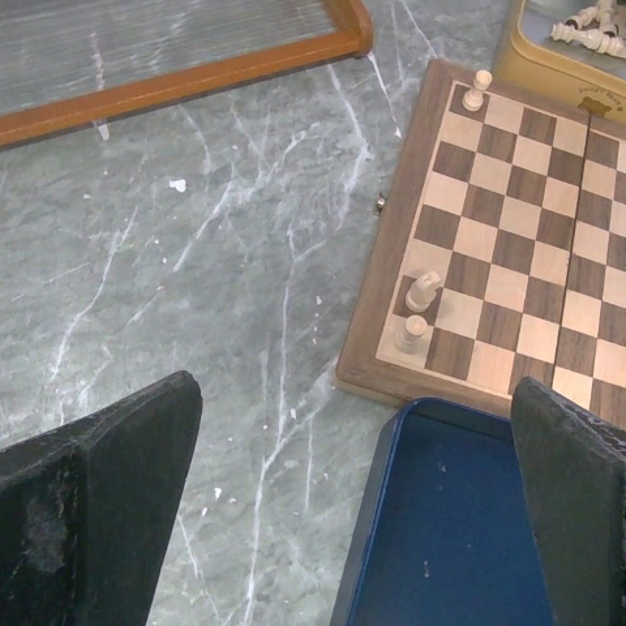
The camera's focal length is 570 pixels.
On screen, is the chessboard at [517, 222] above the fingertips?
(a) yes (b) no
a

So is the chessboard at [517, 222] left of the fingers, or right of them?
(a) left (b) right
b

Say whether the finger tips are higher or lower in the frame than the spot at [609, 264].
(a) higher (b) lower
b

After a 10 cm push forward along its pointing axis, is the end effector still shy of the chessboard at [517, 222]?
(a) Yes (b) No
a

